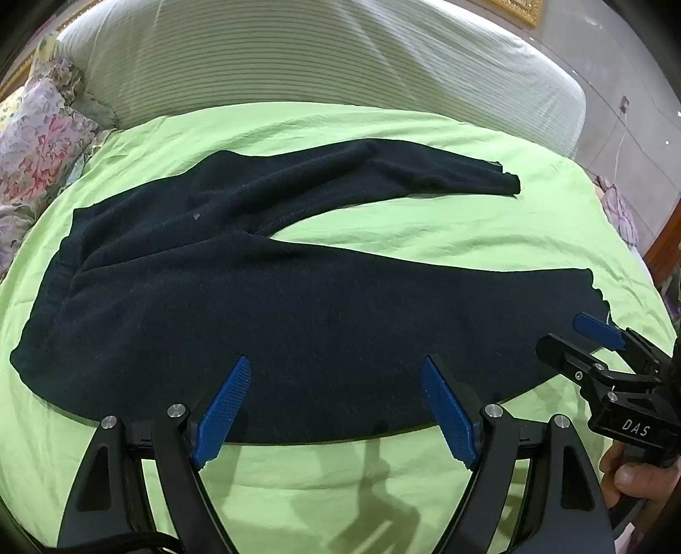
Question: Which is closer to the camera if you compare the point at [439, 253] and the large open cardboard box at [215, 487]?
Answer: not in frame

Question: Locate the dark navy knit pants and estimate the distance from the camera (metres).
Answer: [238, 298], 0.19 m

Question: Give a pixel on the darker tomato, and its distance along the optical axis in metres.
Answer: not found

